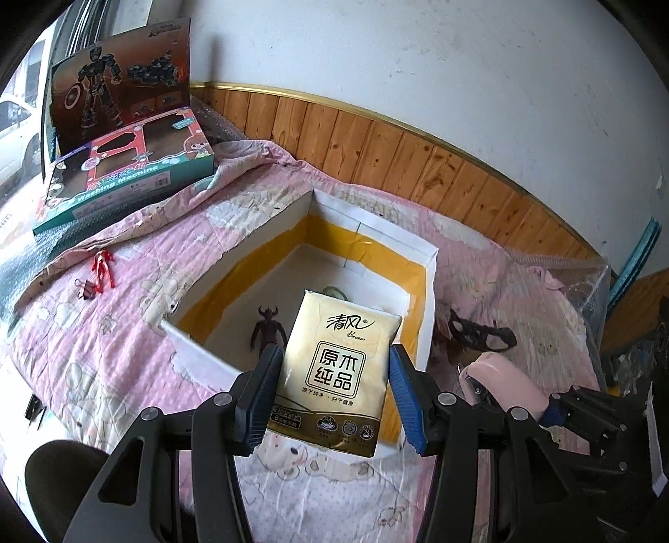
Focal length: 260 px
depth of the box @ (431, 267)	367 millimetres.
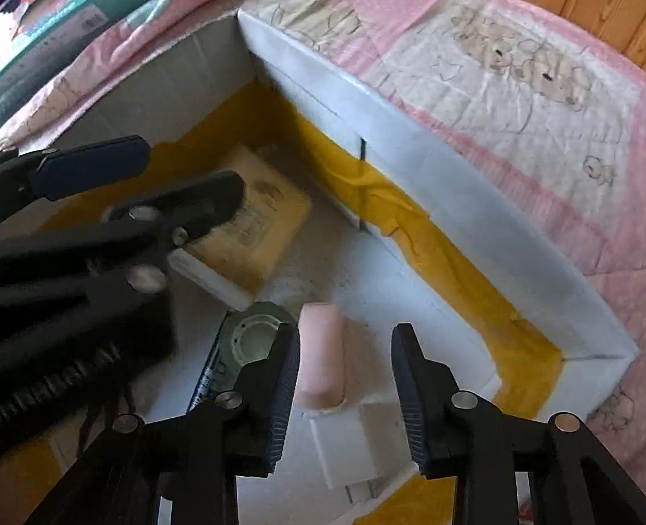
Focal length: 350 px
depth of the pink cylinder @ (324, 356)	169 millimetres.
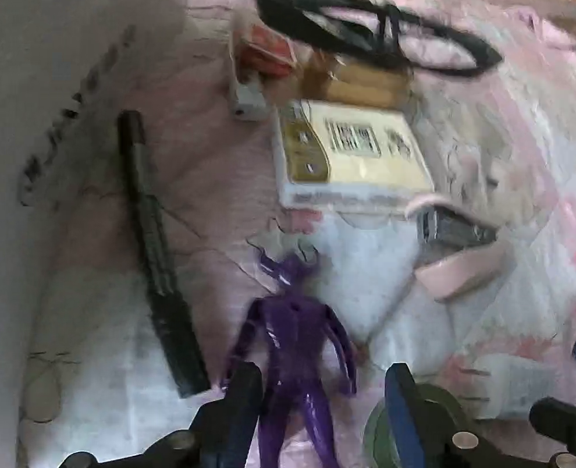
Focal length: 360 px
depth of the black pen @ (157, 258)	141 millimetres.
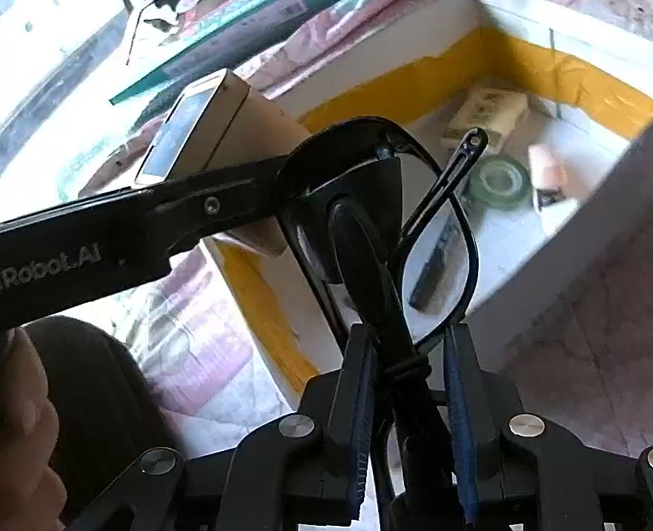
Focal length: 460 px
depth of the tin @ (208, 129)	135 millimetres.
